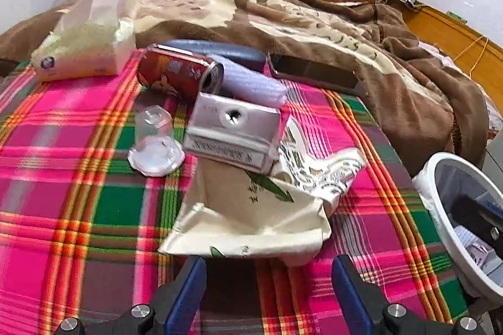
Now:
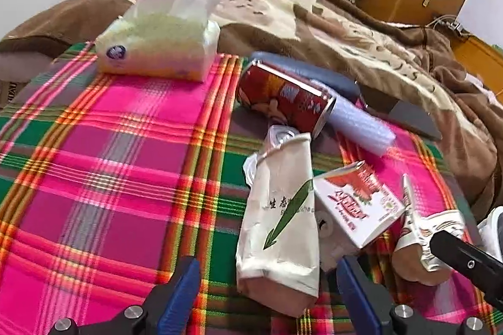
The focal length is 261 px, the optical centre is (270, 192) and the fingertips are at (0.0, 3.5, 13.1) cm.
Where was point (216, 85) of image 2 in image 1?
[129, 76]
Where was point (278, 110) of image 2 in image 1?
[168, 83]
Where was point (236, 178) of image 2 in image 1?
[128, 144]
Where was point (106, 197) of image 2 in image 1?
[31, 173]
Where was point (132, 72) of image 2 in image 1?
[63, 77]
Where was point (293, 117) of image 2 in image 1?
[180, 87]
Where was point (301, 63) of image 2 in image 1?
[219, 44]
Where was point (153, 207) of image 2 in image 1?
[61, 174]
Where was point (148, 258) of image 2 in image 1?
[53, 211]
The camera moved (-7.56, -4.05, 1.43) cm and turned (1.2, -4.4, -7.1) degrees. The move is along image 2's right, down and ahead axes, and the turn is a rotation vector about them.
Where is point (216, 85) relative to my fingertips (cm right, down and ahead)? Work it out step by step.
Same point in image 1: (129, 76)
Lens distortion: too large to triangulate
Estimated depth ≈ 26.6 cm
Right of the camera ≈ -6.0 cm
Down from the camera ≈ -11.8 cm
From the fingertips = (right, down, depth) − fingertips = (-6.0, -11.8, 26.6) − (0.0, 3.5, 13.1) = (-6.0, -15.3, 13.5) cm
Is that point where the fingertips would close? no
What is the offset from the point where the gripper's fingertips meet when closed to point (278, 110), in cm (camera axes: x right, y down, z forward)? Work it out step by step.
Same point in image 1: (168, 83)
Lens distortion: too large to triangulate
Estimated depth ≈ 22.0 cm
Right of the camera ≈ 0.7 cm
Down from the camera ≈ -7.2 cm
From the fingertips = (right, down, depth) − fingertips = (0.7, -7.2, 22.0) − (0.0, 3.5, 13.1) = (0.7, -10.7, 8.9) cm
Is that point where the fingertips would close? no
